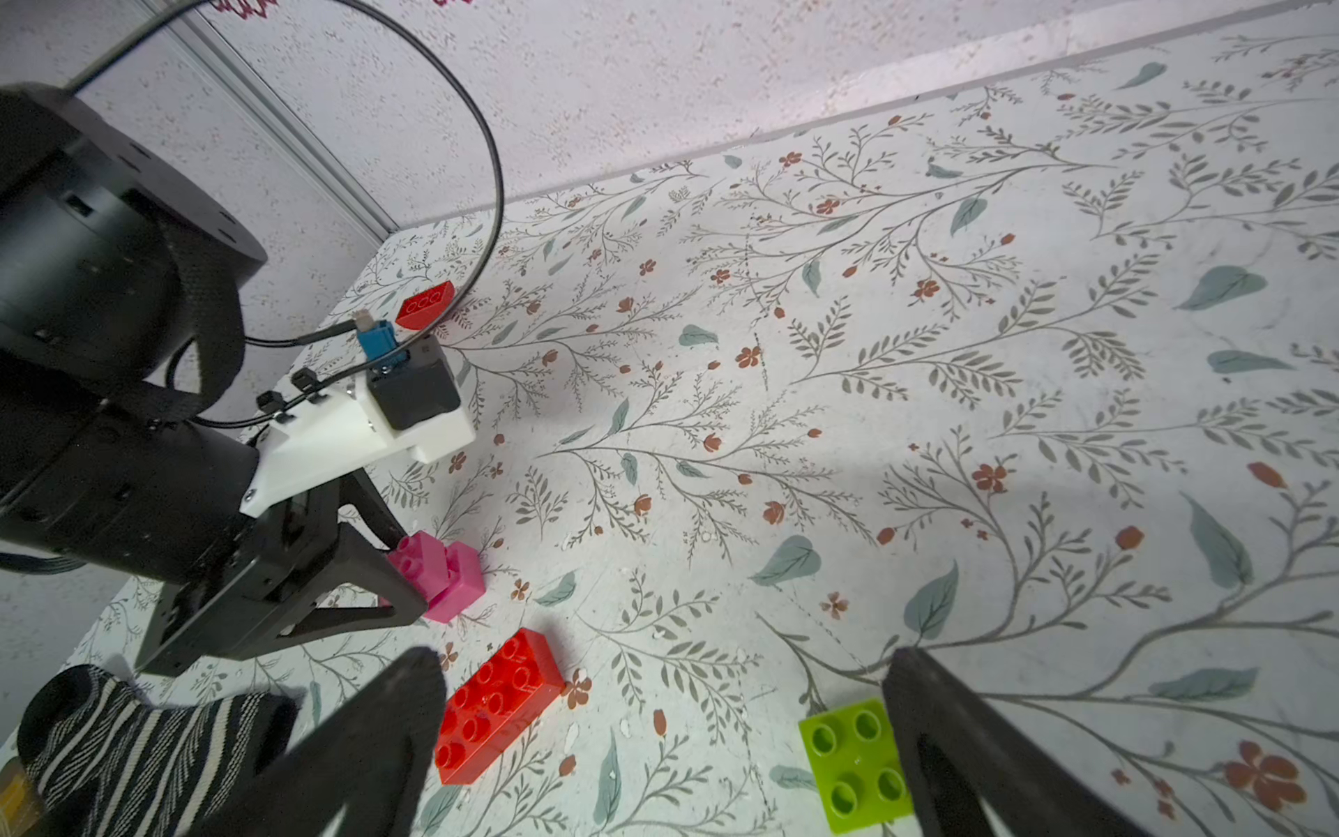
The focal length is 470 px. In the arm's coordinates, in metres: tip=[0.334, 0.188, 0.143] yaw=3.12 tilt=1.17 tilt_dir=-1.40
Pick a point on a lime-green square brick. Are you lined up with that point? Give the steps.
Lime-green square brick: pixel (856, 762)
Going straight down, the gripper lands at: (801, 742)
Error right in the image ≈ 0.022 m
Error up in the image ≈ -0.008 m
Image right, in the arm's axes = (cos(yaw), sin(yaw)) = (cos(3.12), sin(3.12)) = (-1.000, 0.022)
Image up, in the arm's axes = (-sin(yaw), cos(yaw)) = (-0.022, -1.000)
Move = error right × image right + error up × image up = 0.022 × (-1.000, 0.022) + (-0.008) × (-0.022, -1.000) = (-0.022, 0.008) m
Goal = tip + move = (0.334, 0.188) + (-0.022, 0.008) = (0.312, 0.196) m
Length of the move = √((-0.022)² + 0.008²) = 0.023 m
Lined up (within 0.02 m)? 0.023 ≥ 0.02, so no
